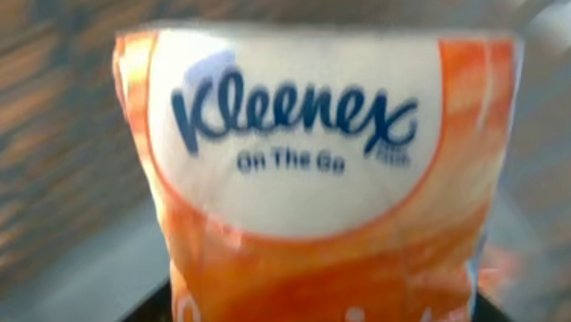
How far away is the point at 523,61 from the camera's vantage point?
27.3 centimetres

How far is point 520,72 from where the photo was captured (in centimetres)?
27.8

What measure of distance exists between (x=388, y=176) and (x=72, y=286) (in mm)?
291

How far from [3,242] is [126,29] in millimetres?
127

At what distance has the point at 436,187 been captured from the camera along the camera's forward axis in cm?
6.4

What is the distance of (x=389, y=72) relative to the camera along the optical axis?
60mm

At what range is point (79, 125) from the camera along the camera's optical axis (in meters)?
0.198

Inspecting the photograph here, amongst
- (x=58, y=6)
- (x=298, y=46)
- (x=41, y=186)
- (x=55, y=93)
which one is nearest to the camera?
(x=298, y=46)

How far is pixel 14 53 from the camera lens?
146 millimetres

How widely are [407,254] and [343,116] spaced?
0.067 ft

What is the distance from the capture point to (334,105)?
0.202 feet

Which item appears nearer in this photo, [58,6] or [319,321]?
[319,321]

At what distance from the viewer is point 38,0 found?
0.451 feet

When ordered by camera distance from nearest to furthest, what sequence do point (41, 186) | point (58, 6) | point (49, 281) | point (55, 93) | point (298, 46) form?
1. point (298, 46)
2. point (58, 6)
3. point (55, 93)
4. point (41, 186)
5. point (49, 281)

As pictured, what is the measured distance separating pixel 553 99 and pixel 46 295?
0.316 metres

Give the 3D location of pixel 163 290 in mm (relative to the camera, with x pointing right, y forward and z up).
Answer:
(-20, 86, -22)

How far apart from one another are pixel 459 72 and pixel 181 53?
36 millimetres

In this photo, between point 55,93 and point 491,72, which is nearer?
point 491,72

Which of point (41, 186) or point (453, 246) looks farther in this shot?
point (41, 186)

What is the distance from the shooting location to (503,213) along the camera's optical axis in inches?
13.55

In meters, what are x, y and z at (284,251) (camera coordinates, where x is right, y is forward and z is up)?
(0.000, 0.066, -0.012)

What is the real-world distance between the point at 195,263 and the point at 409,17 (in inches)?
10.56

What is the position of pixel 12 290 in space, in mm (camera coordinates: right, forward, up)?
(-150, 287, -71)
